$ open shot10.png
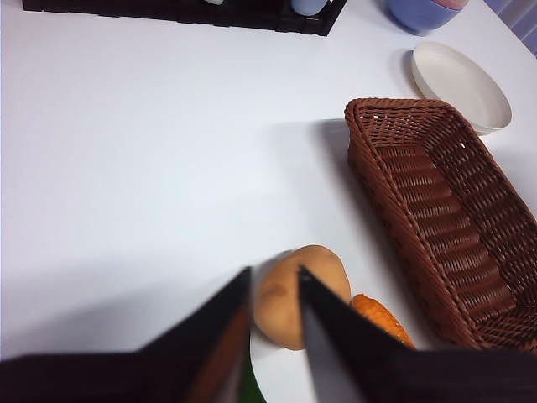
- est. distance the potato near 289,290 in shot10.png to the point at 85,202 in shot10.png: 18.2 cm
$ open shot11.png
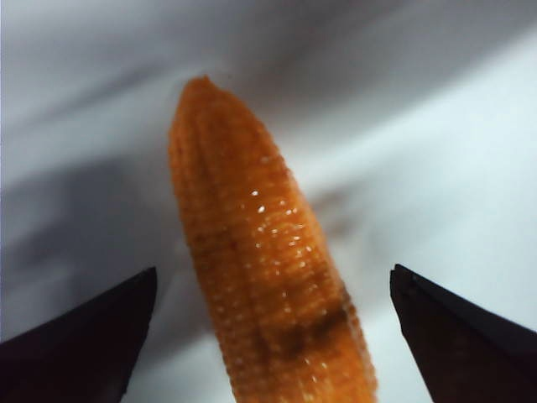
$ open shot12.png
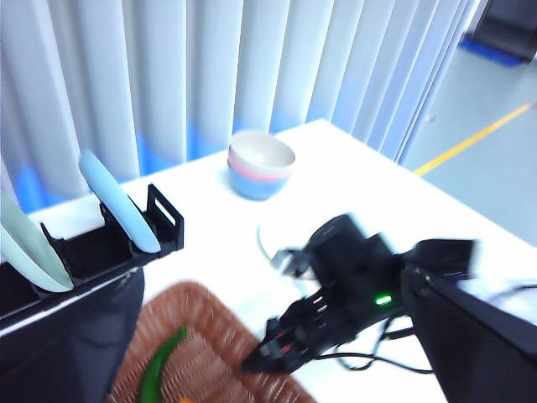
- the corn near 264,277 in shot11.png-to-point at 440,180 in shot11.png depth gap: 5.8 cm
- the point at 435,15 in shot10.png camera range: 68.9 cm
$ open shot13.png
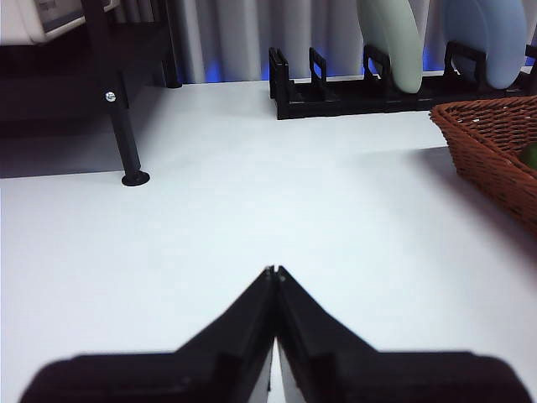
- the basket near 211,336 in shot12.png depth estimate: 55.0 cm
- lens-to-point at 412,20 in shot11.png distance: 17.3 cm
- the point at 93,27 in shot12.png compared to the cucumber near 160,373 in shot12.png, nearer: the cucumber near 160,373 in shot12.png
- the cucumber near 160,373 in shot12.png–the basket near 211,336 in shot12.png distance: 49.6 cm
